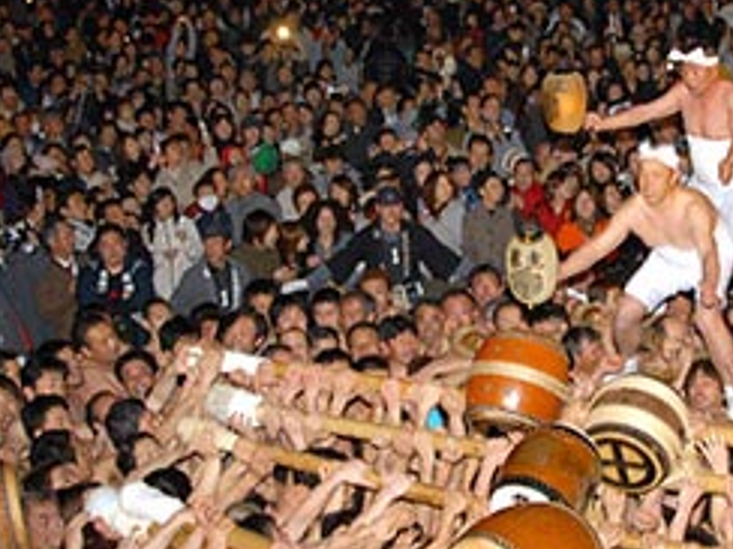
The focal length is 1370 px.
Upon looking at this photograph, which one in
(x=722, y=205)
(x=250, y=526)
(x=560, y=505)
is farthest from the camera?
(x=722, y=205)

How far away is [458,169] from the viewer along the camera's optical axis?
11316 mm

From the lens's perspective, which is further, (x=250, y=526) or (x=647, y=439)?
(x=250, y=526)

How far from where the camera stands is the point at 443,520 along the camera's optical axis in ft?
18.1

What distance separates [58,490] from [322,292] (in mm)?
2770

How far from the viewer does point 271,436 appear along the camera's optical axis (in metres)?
6.38

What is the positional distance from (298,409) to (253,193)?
189 inches

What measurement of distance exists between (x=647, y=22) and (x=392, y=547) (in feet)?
43.4

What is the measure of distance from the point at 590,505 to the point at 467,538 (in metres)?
1.17

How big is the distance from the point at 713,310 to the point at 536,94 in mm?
6413

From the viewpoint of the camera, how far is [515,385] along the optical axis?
4.95 metres

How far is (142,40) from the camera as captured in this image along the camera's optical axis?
17680mm

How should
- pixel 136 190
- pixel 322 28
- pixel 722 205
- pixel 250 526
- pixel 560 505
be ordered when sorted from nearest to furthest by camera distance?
pixel 560 505 < pixel 250 526 < pixel 722 205 < pixel 136 190 < pixel 322 28

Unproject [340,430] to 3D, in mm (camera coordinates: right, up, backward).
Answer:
(-102, -671, -5981)

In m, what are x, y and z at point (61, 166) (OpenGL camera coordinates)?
(-2.51, 0.91, -11.86)

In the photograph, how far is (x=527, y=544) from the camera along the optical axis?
3998 millimetres

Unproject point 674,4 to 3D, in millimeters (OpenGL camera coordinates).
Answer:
(4462, 3938, -19478)

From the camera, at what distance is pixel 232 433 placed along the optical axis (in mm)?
5977

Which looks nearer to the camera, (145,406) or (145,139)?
(145,406)

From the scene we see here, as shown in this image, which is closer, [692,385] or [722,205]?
[692,385]

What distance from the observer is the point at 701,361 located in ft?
26.1

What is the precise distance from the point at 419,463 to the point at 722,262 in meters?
2.78

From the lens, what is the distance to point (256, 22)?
758 inches
